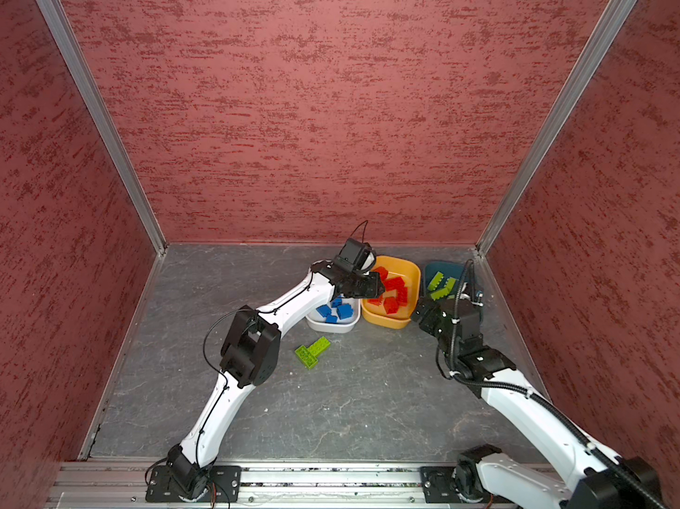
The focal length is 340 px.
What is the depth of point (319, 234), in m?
1.237
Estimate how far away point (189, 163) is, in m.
1.017
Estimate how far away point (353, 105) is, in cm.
87.3
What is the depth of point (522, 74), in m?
0.828
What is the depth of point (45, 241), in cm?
72.6
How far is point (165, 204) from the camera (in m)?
1.141
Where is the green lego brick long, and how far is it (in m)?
(319, 347), 0.963 m
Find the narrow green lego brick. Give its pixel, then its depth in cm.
(306, 356), 94.2 cm
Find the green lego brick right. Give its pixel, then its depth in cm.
(449, 286), 108.8 cm
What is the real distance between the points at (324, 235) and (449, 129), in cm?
51.7
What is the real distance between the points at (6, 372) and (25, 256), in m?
0.222
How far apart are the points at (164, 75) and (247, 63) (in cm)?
20.9
